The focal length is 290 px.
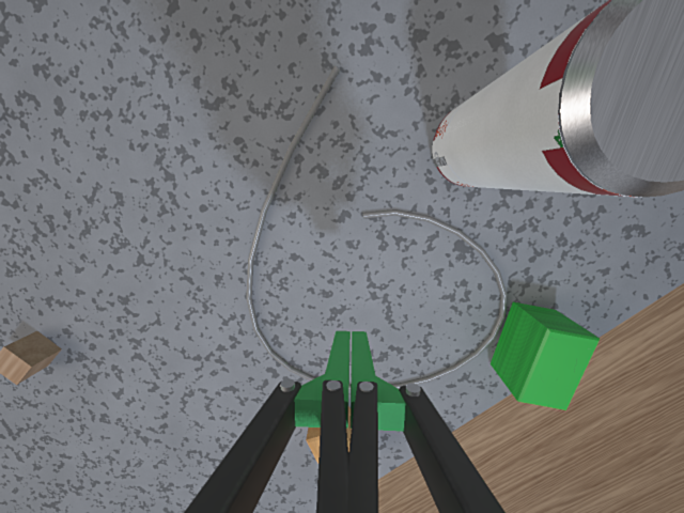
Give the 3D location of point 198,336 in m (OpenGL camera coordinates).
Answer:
(-0.122, -0.067, -0.244)

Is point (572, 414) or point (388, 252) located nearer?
point (388, 252)

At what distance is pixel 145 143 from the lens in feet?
0.674

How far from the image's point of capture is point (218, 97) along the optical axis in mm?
196

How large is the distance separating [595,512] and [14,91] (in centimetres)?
194.7

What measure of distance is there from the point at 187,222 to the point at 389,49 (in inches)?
7.30

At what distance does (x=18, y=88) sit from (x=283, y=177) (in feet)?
0.628

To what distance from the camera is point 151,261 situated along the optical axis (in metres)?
0.228

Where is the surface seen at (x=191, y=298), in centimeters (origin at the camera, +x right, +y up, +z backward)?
(-12.2, -3.4, -23.5)

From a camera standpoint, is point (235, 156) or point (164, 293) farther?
point (164, 293)

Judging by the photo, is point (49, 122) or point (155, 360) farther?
point (155, 360)

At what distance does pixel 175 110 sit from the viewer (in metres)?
0.199

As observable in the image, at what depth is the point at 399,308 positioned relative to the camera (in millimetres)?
230

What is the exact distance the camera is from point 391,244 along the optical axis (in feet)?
0.711

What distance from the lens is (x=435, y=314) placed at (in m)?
0.230

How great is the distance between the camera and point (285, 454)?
0.273m

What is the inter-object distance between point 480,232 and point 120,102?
0.270 meters
